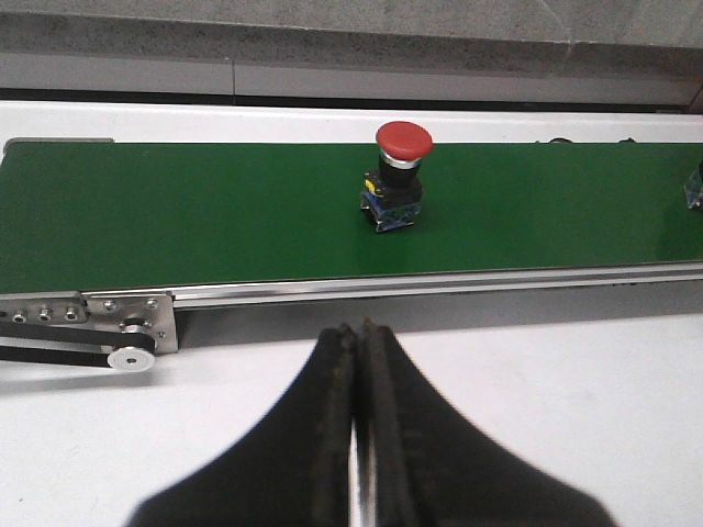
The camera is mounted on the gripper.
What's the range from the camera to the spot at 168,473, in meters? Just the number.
0.330
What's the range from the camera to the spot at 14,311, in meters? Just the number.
0.323
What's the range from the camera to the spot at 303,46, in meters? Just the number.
0.562
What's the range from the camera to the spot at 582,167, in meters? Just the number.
0.478
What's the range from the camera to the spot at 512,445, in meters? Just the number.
0.368
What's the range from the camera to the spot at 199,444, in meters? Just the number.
0.344
